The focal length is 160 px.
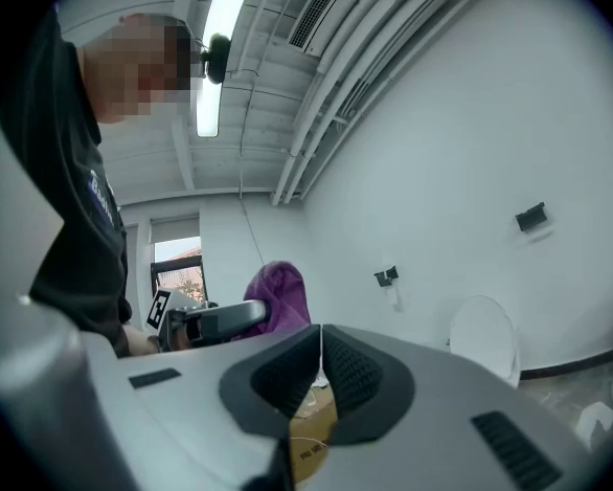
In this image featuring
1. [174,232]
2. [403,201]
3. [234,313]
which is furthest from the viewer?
[174,232]

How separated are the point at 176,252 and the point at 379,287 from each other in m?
2.531

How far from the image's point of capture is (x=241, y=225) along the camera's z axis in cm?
209.1

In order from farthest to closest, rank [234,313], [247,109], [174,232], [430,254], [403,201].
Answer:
1. [174,232]
2. [247,109]
3. [403,201]
4. [430,254]
5. [234,313]

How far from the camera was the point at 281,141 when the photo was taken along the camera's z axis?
1775mm

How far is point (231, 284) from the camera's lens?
1766 millimetres

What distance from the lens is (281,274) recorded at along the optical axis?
0.192 meters

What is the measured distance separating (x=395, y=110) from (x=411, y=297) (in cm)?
158.3

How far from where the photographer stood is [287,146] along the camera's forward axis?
72.77 inches

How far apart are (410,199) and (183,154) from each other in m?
2.206

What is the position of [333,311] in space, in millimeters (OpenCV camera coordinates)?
(357, 900, 2031)

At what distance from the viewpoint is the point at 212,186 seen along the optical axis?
193.7 centimetres

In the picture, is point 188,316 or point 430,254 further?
point 430,254

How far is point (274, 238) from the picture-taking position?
218.9 cm

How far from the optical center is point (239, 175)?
81.31 inches

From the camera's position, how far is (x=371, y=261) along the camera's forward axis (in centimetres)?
146.0

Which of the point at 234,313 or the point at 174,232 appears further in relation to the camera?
the point at 174,232

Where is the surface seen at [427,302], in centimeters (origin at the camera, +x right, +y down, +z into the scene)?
(93.5, 44.1, 99.1)

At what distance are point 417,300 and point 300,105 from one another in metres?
2.215

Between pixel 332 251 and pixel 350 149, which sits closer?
pixel 350 149

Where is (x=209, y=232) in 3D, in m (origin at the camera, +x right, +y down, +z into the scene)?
(-1.259, -0.165, 1.896)

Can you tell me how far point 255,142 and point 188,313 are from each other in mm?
2080

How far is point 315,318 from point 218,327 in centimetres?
198.2
